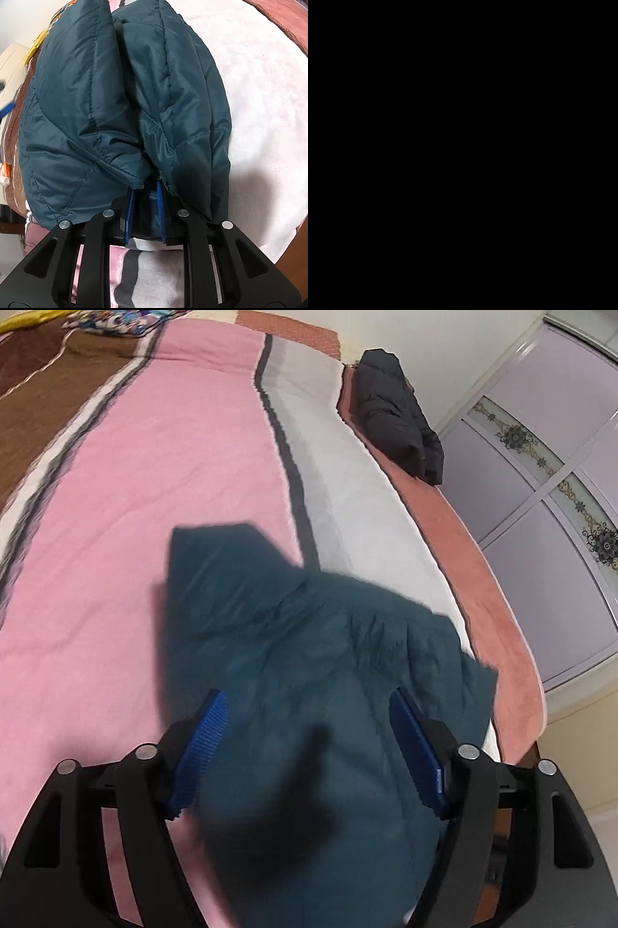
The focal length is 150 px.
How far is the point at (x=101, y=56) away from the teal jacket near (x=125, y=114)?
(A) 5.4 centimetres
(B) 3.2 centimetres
A
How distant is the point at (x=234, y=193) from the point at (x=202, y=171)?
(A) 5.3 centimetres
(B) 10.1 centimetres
A
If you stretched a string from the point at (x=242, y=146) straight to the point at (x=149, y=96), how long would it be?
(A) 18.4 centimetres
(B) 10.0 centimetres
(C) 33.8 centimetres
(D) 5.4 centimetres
B
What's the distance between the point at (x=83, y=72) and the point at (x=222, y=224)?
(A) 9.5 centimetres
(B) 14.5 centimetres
B
